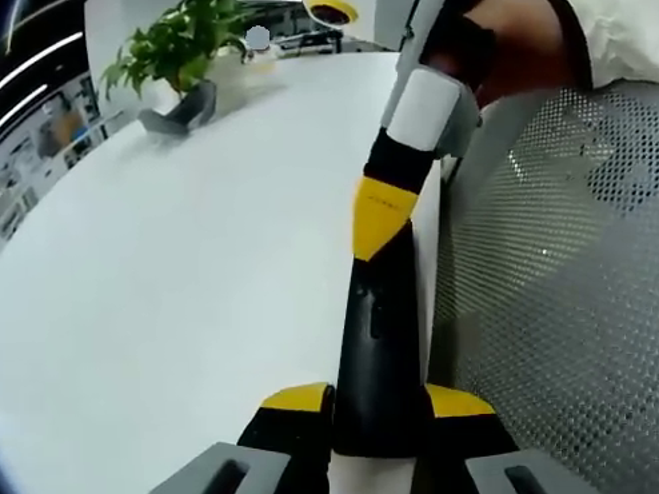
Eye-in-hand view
Which is the more faraway one, pixel (240, 238) or pixel (426, 249)?

pixel (240, 238)

What's the depth to pixel (276, 399)? Use meters. Round it.

~0.09 m

Looking from the camera, how much further away is pixel (280, 274) than pixel (212, 333)? Use meters. Round it.

~0.03 m

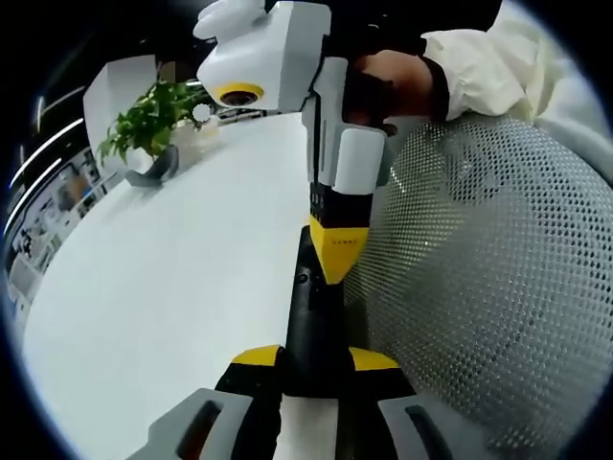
Which is the more faraway one, pixel (256, 289) or pixel (368, 357)?

pixel (256, 289)

What's the depth to pixel (181, 152)? Use meters. Round it.

~0.44 m

Looking from the camera, how much further away is pixel (251, 210) than pixel (228, 252)? Use meters. Round it.

~0.05 m

